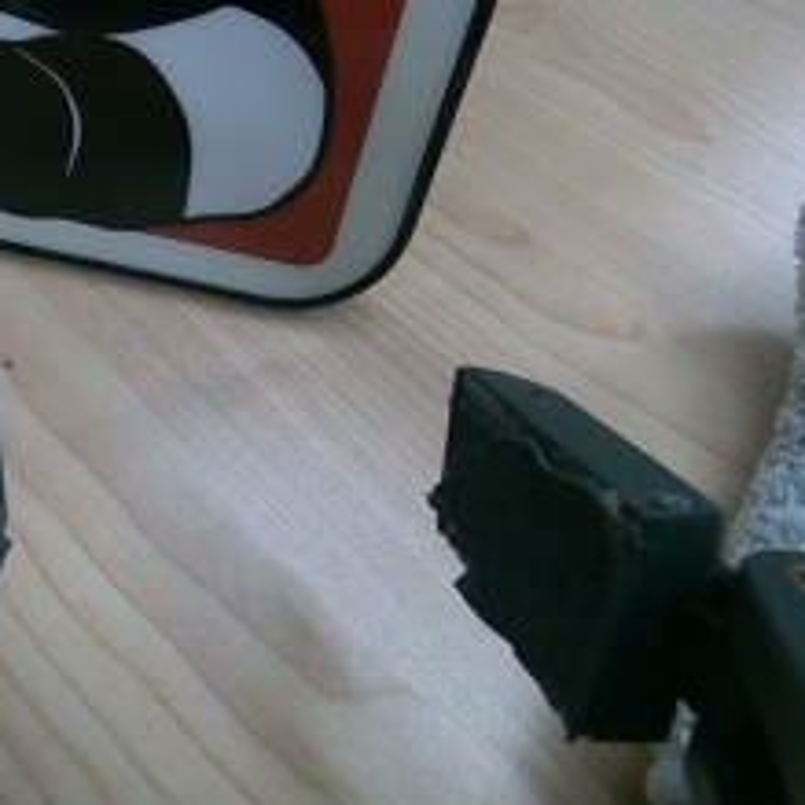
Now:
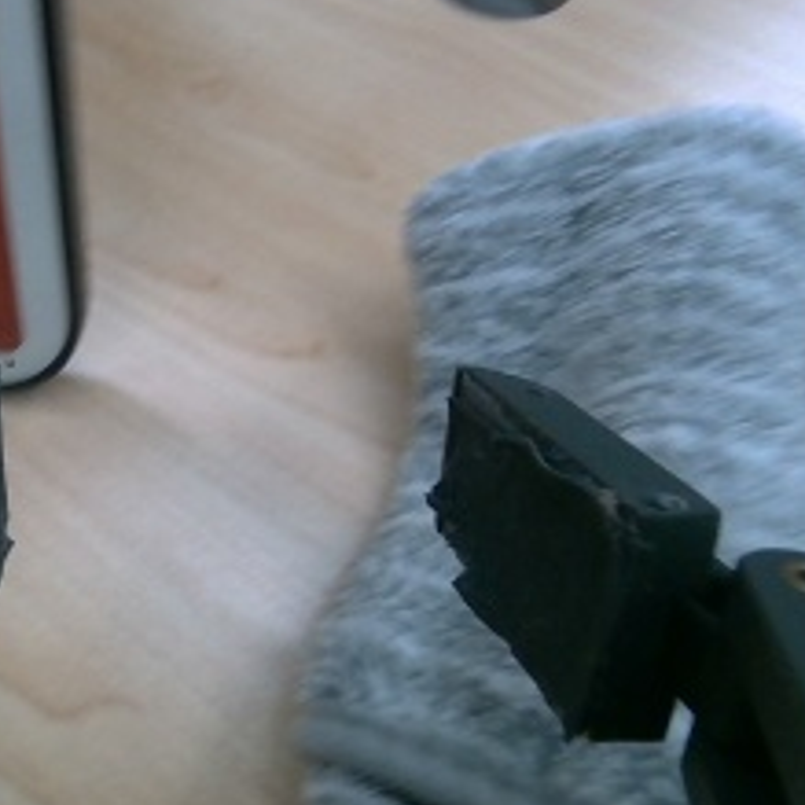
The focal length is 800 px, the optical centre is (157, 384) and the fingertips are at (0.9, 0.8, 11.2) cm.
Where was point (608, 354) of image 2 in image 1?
out of view
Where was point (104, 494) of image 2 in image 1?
[386, 449]
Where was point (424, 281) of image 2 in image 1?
out of view
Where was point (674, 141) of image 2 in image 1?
out of view
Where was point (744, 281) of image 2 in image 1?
out of view
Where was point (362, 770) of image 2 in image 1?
out of view
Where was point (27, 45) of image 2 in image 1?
out of view
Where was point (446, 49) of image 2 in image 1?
out of view
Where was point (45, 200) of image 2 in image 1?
[421, 103]
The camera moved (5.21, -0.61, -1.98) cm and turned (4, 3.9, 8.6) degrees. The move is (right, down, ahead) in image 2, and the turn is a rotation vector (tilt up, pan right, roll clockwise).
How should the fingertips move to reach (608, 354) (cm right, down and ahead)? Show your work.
Same point in image 1: out of view, so can't triangulate
Depth ≈ 14.0 cm
Right of the camera = (x - centre x) · depth / focal length = (608 - 157) · 14.0 / 800 = 7.9 cm
Down from the camera = (y - centre y) · depth / focal length = (354 - 384) · 14.0 / 800 = -0.5 cm
Offset = (right, down, depth) - fingertips = (7.9, -0.5, 14.0) - (0.9, 0.8, 11.2) = (7.0, -1.3, 2.8) cm
Between the fingers? no
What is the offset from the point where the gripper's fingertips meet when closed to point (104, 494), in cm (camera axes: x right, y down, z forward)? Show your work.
Same point in image 1: (386, 449)
Lens distortion: small
Corrected for the turn = (386, 449) rotated by (-4, -3.9, -8.6) degrees = (341, 473)
Parallax in x = 341 - 104 = 237 px
Pixels from centre = 341 - 157 = 184 px
Depth = (focal length · move right - pixels from centre · move ahead) / parallax = (800 · 5.21 - 184 · (-1.98)) / 237 = (4168 - (-364.32)) / 237 = 4532.32 / 237 = 19.1 cm
Right of the camera = (x - centre x) · depth / focal length = (104 - 157) · 19.1 / 800 = -1.3 cm
Down from the camera = (y - centre y) · depth / focal length = (494 - 384) · 19.1 / 800 = 2.6 cm
Offset = (right, down, depth) - fingertips = (-1.3, 2.6, 19.1) - (0.9, 0.8, 11.2) = (-2.2, 1.8, 7.9) cm
Between the fingers? no
